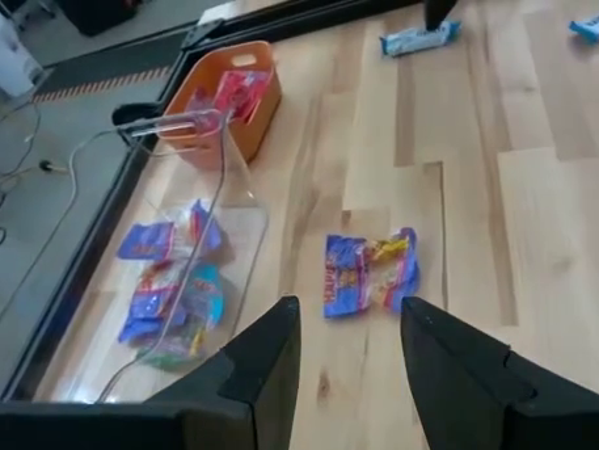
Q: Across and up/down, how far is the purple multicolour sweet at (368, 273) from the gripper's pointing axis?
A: 3.1 cm right, then 7.9 cm down
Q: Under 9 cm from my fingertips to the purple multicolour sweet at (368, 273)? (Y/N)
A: N
